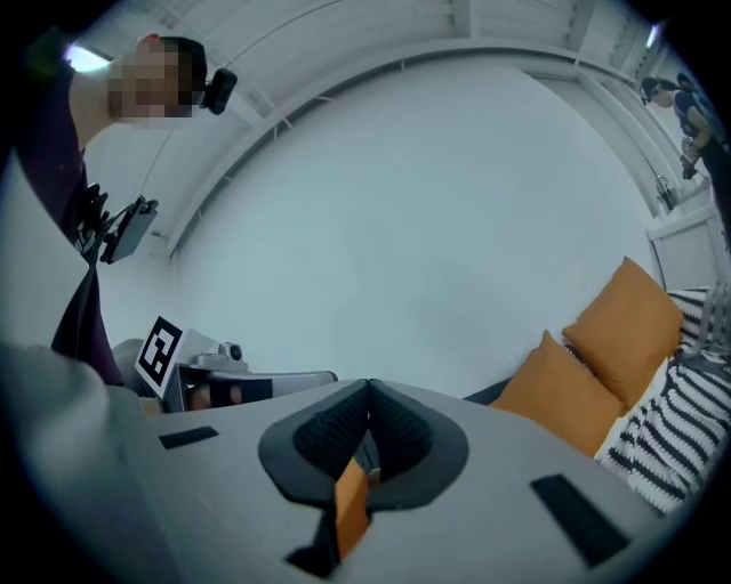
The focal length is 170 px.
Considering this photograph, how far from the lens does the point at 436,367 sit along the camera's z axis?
0.60 metres

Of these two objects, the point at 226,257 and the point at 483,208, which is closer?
the point at 483,208

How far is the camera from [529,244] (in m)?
0.53

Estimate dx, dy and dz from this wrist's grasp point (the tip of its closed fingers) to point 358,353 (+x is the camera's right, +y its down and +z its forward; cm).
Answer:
(-4.8, 18.7, 59.3)

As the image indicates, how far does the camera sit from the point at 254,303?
90.1 cm

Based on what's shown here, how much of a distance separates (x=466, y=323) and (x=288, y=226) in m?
0.98

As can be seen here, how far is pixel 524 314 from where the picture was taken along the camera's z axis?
1.713ft

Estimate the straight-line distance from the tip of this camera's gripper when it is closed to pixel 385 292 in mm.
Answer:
586

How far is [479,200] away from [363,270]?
0.57 m

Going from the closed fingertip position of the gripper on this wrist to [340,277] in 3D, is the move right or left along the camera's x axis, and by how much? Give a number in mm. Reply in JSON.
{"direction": "left", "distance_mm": 125}

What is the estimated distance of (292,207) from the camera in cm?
87.1

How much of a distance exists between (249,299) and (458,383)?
1.16 meters

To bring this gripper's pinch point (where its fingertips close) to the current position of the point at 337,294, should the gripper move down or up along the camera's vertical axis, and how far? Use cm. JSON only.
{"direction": "up", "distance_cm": 5.5}

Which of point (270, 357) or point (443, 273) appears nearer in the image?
point (443, 273)

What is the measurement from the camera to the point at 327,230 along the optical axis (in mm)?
787

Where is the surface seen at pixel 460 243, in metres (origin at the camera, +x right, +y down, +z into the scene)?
(0.346, -0.201, 0.614)

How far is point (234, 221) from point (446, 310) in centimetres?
150.4

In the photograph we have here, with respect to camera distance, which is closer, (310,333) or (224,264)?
(310,333)

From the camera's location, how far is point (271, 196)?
0.94 metres

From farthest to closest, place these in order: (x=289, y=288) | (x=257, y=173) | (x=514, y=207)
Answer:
(x=257, y=173)
(x=289, y=288)
(x=514, y=207)

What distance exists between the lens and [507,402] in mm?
381

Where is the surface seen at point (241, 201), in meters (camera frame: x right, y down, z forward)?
(-0.994, -0.724, 1.052)

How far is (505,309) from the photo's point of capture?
0.55m

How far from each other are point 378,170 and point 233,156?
1328mm

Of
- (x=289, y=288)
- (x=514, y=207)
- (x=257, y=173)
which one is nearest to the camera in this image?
(x=514, y=207)

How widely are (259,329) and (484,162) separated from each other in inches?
56.27

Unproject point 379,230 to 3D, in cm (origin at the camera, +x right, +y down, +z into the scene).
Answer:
(3.6, -27.5, 71.2)
